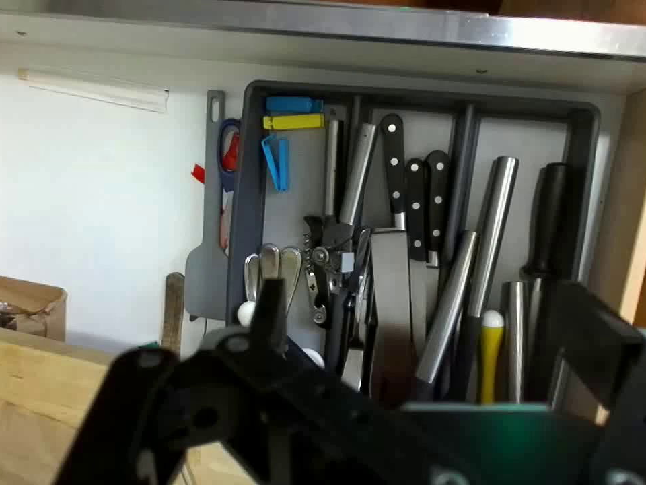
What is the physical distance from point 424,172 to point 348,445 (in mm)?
442

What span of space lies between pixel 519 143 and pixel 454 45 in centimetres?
15.0

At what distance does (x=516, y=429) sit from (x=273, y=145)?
1.519 feet

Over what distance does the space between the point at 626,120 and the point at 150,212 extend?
0.513m

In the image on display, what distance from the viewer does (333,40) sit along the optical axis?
40.3cm

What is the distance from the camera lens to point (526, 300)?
489 mm

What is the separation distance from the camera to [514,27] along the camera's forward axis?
1.196ft

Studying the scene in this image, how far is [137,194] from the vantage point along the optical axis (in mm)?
596

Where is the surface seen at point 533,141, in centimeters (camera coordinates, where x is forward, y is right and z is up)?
(48.3, 20.5, 9.9)

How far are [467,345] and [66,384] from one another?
14.62 inches

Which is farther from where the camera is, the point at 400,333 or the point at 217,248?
the point at 217,248

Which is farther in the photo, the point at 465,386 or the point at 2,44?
the point at 2,44

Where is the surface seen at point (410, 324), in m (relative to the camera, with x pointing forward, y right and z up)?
(0.513, 0.091, -0.085)

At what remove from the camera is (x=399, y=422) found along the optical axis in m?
0.084

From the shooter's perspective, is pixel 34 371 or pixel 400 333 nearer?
pixel 34 371

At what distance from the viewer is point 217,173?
1.815 feet

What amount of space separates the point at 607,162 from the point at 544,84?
97 mm

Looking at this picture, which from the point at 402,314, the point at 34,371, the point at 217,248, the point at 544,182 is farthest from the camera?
the point at 217,248

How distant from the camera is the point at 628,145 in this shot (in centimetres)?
44.5

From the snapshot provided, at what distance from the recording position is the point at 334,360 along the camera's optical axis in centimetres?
55.1

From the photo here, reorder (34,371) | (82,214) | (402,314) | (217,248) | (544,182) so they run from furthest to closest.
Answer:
(82,214) > (217,248) > (402,314) > (544,182) > (34,371)

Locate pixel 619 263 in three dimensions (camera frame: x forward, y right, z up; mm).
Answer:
(437, 262, -19)

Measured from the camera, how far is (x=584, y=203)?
446 mm
